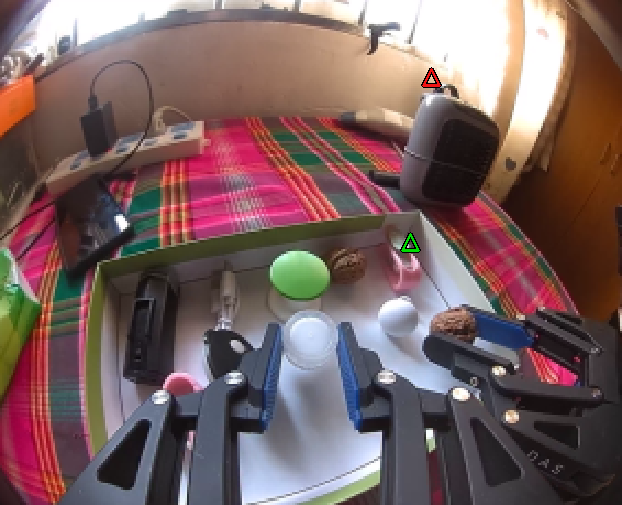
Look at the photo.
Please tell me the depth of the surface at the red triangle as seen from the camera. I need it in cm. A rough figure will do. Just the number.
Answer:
46
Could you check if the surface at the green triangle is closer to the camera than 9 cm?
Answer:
no
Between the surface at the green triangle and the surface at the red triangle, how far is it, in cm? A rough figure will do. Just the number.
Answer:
55
